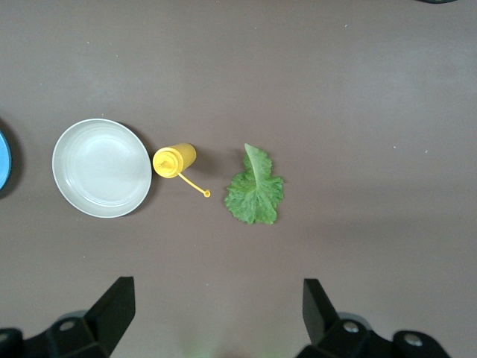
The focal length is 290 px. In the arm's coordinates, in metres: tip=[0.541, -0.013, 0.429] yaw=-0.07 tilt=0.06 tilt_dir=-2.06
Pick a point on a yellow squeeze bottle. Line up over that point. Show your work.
Yellow squeeze bottle: pixel (173, 159)
Where the gripper would land: (238, 173)
Gap right in the picture ≈ -0.092 m
Gap up in the picture ≈ 0.045 m
Picture right, in the arm's axes = (cos(yaw), sin(yaw)) = (cos(-0.07), sin(-0.07)) = (0.998, -0.070)
Picture up, in the arm's axes = (-sin(yaw), cos(yaw)) = (0.070, 0.998)
Move = gap right * picture right + gap up * picture up = -0.092 * (0.998, -0.070) + 0.045 * (0.070, 0.998) = (-0.089, 0.051) m
Target = tip + move = (0.541, -0.013) + (-0.089, 0.051) = (0.452, 0.038) m
Distance to move = sqrt((-0.089)^2 + 0.051^2) = 0.103 m
Lined up to begin with (within 0.02 m)? 0.103 >= 0.02, so no
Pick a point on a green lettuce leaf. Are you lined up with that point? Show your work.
Green lettuce leaf: pixel (256, 192)
Where the gripper would land: (238, 173)
Gap right in the picture ≈ 0.036 m
Gap up in the picture ≈ -0.035 m
Picture right, in the arm's axes = (cos(yaw), sin(yaw)) = (cos(-0.07), sin(-0.07)) = (0.998, -0.070)
Picture up, in the arm's axes = (-sin(yaw), cos(yaw)) = (0.070, 0.998)
Move = gap right * picture right + gap up * picture up = 0.036 * (0.998, -0.070) + (-0.035) * (0.070, 0.998) = (0.033, -0.037) m
Target = tip + move = (0.541, -0.013) + (0.033, -0.037) = (0.574, -0.050) m
Distance to move = sqrt(0.033^2 + (-0.037)^2) = 0.050 m
Lined up (within 0.02 m)? 0.050 >= 0.02, so no
